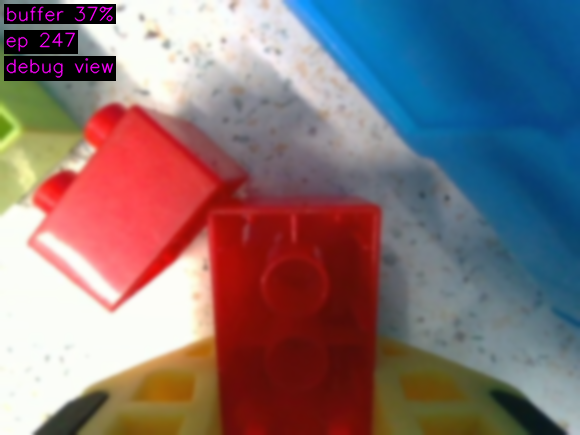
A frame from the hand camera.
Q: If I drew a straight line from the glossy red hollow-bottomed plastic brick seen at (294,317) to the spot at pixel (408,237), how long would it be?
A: 4.0 cm
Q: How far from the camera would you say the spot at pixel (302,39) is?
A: 8.3 cm
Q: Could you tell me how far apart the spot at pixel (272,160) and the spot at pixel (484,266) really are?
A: 6.1 cm
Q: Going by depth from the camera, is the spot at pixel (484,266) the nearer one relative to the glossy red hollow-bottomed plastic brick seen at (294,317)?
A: No
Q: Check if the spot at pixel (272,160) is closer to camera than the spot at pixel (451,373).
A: No
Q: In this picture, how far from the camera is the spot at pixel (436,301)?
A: 9.3 cm
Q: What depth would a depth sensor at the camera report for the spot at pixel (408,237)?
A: 9.0 cm
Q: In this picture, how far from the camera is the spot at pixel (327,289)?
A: 6.4 cm
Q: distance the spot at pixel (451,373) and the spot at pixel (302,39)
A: 7.9 cm
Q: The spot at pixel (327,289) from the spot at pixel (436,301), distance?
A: 4.3 cm
